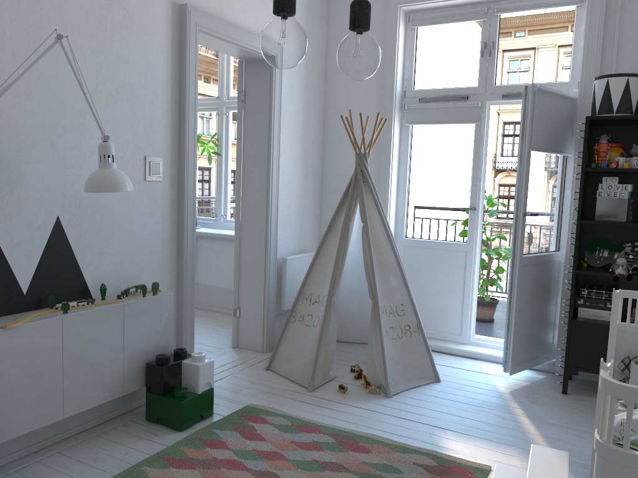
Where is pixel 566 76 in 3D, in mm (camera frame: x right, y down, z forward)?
(1673, -1127, 3732)

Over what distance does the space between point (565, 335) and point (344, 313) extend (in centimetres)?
154

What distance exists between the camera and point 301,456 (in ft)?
8.09

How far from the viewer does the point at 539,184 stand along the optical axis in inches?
138

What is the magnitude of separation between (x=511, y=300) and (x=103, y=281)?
7.86ft

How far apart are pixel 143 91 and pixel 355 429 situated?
204 centimetres

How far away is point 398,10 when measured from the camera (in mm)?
4098

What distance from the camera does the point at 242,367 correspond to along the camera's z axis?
3.64 m

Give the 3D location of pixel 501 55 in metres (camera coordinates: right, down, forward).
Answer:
(1.30, -1.34, 3.93)

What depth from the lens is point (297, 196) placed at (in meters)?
4.25

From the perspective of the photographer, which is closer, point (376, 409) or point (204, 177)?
point (376, 409)

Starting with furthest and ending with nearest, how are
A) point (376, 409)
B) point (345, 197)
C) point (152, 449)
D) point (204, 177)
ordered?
point (204, 177)
point (345, 197)
point (376, 409)
point (152, 449)

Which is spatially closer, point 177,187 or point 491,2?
point 177,187

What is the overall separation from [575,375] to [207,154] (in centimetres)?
386

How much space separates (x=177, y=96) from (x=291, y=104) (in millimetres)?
1187

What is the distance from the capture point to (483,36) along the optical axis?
156 inches

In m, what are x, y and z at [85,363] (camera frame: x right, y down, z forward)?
(-1.04, 0.53, 2.46)

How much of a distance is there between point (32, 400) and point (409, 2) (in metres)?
3.52

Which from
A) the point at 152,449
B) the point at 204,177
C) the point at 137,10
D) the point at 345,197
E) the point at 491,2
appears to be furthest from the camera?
the point at 204,177

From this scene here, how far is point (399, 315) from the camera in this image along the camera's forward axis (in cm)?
352

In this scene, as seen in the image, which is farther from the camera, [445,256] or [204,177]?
[204,177]

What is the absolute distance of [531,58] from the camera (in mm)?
3832

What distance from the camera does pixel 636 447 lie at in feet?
5.18
